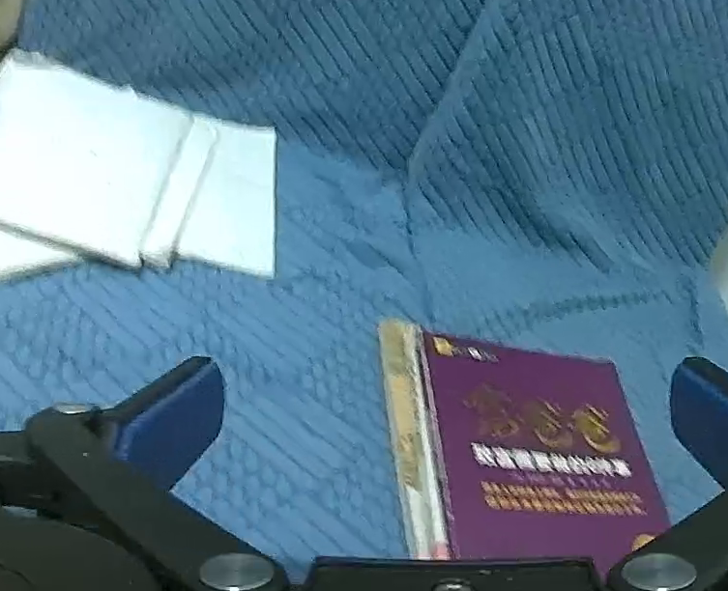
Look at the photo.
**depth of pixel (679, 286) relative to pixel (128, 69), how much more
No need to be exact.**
Just about 11 centimetres.

